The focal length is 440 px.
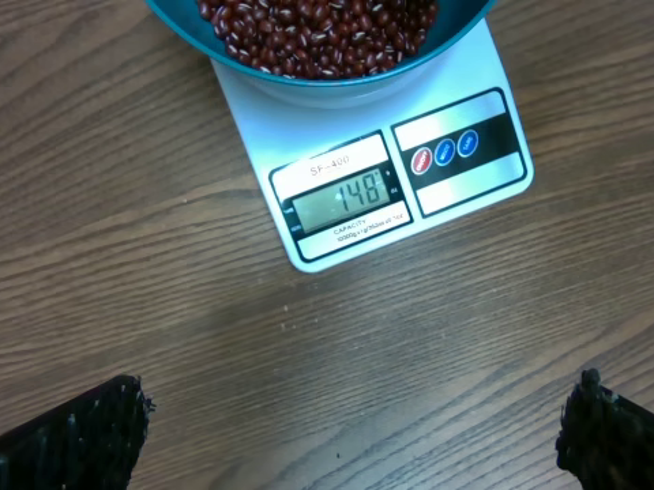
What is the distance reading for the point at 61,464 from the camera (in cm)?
7.4

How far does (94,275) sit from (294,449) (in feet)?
0.52

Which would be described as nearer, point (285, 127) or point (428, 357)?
point (285, 127)

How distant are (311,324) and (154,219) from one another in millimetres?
112

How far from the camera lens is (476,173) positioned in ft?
0.82

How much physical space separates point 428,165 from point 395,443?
0.560ft

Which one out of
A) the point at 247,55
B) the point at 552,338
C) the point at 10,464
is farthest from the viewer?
the point at 552,338

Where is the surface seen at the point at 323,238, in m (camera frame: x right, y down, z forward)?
(-0.001, -0.003, 0.253)

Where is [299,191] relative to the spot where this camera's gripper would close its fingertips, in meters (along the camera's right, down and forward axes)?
(-0.022, -0.064, 0.155)

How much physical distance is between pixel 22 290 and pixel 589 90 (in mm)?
366

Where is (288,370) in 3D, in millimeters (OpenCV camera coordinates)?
(-23, 77, 271)

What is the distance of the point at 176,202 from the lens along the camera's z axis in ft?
0.89

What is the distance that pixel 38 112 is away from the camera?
0.891 ft

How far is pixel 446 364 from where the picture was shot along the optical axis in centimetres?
27.0

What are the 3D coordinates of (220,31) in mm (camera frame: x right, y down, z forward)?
(-51, -102, 215)

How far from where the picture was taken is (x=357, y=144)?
9.71 inches

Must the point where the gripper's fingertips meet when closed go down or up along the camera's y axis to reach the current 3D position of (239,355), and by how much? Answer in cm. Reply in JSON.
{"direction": "down", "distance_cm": 3.3}

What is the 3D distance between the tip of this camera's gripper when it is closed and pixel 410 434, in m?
0.20

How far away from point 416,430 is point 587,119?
0.22 metres

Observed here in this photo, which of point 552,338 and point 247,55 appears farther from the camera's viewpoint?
point 552,338

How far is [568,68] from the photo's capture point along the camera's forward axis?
0.27 m

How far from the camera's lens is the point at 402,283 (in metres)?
0.27

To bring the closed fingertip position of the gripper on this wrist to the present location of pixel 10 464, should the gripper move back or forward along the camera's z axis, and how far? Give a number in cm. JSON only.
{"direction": "back", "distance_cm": 3.1}

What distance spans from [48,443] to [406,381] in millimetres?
227

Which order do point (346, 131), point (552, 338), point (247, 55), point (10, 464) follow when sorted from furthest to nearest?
1. point (552, 338)
2. point (346, 131)
3. point (247, 55)
4. point (10, 464)

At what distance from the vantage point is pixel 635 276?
266 millimetres

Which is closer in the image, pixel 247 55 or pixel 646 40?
pixel 247 55
